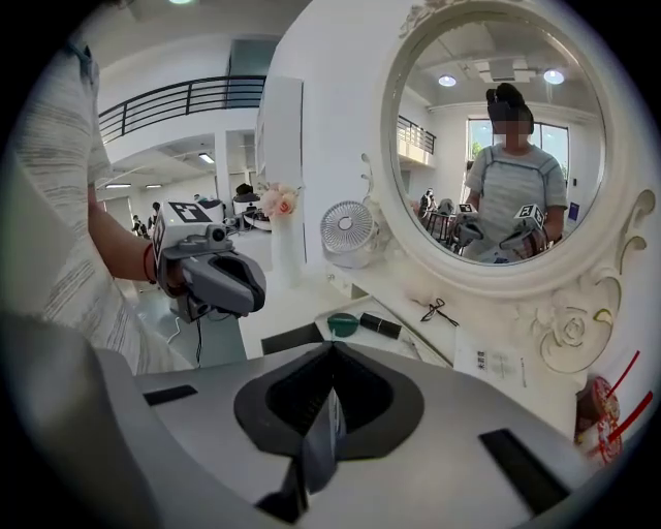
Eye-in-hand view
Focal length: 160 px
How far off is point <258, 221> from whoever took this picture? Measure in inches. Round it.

I'd estimate 43 in.

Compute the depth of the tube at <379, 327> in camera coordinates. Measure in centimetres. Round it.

It's roughly 25 cm from the lens.

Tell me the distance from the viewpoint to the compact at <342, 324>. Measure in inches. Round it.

10 in or so.

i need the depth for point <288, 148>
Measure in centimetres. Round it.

About 89 cm from the camera.

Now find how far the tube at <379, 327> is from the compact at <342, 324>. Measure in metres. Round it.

0.07 m or so.

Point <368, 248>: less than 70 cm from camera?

yep

